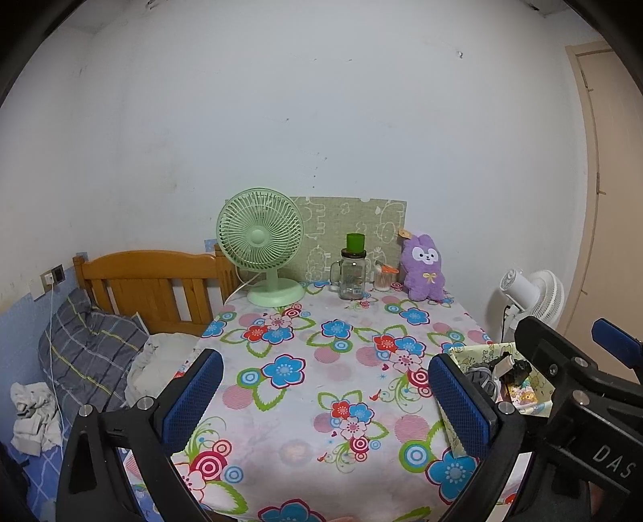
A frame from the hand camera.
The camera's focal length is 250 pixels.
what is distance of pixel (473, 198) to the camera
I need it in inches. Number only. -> 28.8
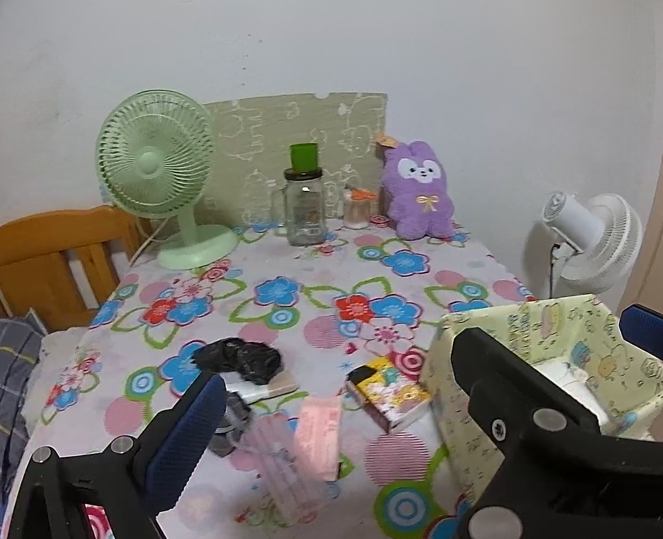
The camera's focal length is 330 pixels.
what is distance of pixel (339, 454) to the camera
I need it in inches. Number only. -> 10.2
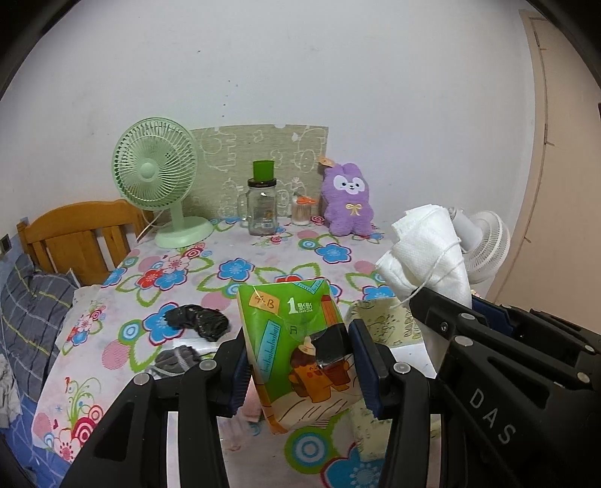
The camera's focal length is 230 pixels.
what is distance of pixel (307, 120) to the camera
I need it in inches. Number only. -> 22.3
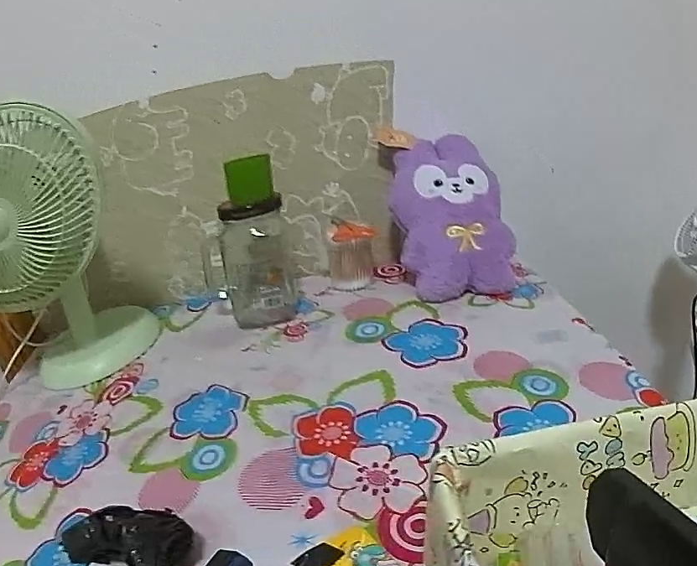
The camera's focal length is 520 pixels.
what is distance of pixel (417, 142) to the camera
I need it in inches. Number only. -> 25.5
